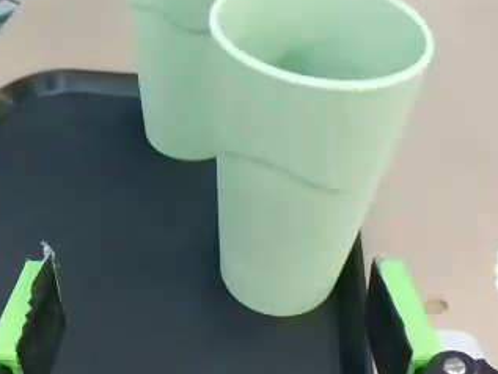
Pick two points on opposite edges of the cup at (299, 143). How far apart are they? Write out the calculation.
True size ≈ 6.9 cm
Opposite edges: (221, 146), (398, 141)
Apparent size = √((398 − 221)² + (146 − 141)²) = 177 px
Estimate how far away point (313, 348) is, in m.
0.272
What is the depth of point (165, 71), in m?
0.331
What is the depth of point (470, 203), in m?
0.355
